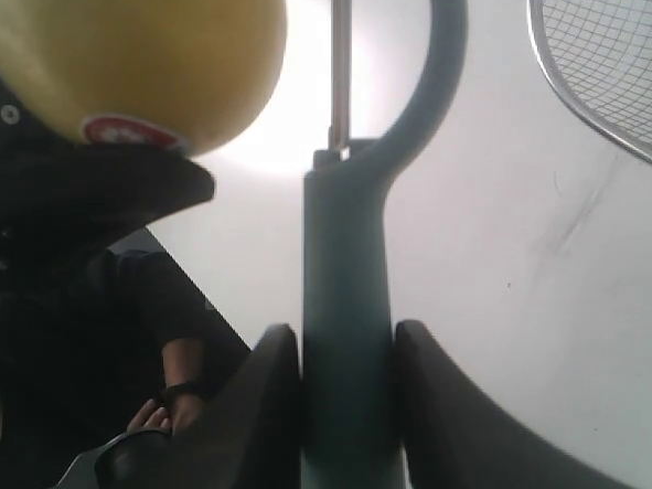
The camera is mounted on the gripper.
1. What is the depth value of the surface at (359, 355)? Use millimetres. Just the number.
102
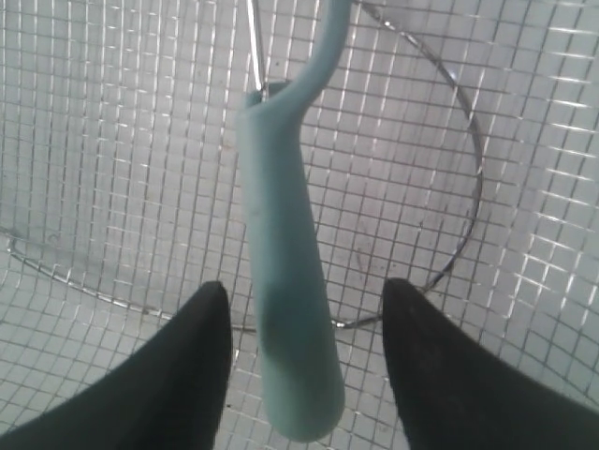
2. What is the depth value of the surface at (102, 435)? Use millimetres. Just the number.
61
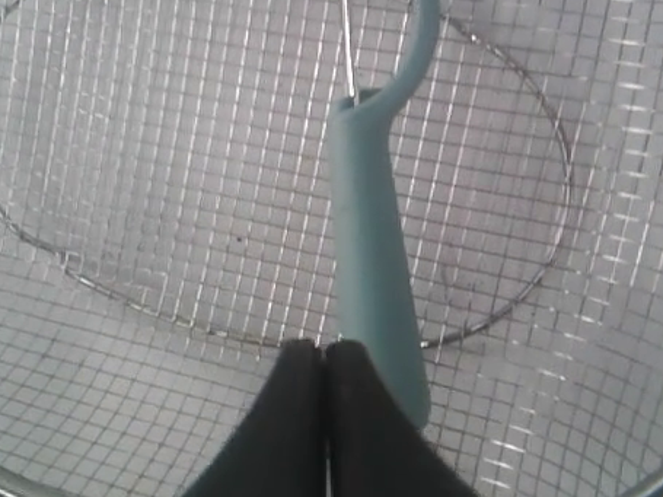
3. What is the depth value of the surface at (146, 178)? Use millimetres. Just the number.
244
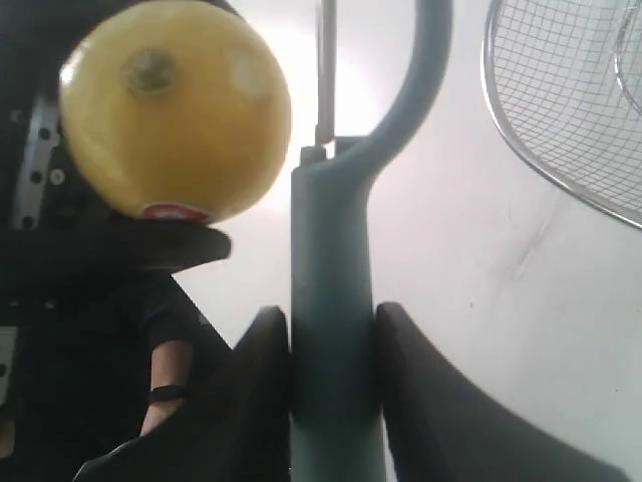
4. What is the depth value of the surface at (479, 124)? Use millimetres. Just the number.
356
